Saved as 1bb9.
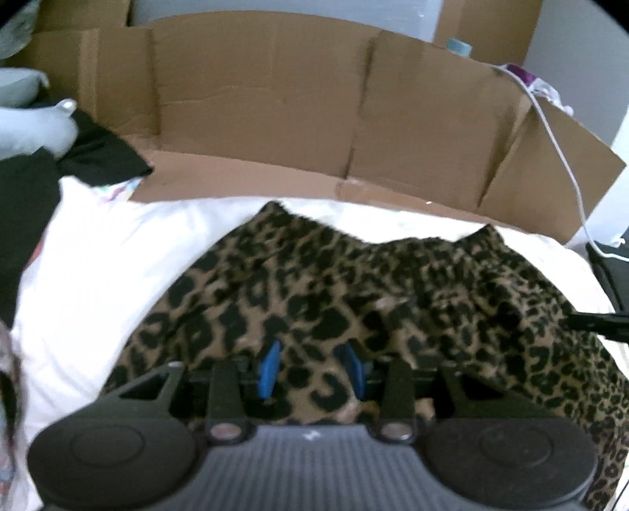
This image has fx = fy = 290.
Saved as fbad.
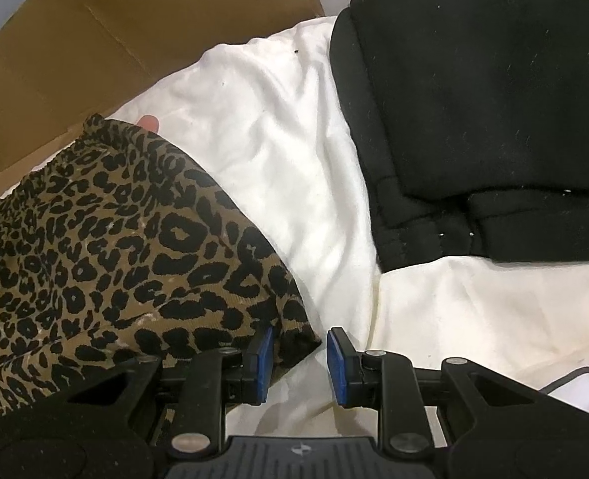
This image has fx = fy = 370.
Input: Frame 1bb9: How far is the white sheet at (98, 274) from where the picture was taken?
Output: 19 cm
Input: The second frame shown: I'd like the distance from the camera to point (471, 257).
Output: 15 cm
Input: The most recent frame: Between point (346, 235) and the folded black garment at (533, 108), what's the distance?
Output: 12 cm
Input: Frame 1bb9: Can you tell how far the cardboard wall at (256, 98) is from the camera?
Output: 34 cm
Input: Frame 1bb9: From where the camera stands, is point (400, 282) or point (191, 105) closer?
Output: point (400, 282)
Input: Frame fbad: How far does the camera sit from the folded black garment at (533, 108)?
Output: 15 cm
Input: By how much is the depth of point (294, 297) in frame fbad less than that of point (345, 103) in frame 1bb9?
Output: 16 cm
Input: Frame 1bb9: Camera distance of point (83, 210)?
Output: 21 cm
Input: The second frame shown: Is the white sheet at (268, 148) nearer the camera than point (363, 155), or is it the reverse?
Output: point (363, 155)
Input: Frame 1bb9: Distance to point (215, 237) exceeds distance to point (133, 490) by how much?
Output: 21 cm
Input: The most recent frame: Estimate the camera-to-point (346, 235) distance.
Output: 18 cm
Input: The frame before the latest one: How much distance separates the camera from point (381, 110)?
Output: 32 cm
